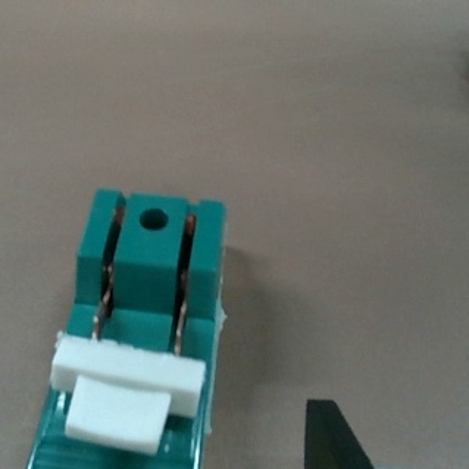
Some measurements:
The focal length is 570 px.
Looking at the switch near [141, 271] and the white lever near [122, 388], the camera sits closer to the white lever.
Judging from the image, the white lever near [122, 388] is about 0.037 m long.
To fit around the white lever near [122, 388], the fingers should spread 0.024 m.
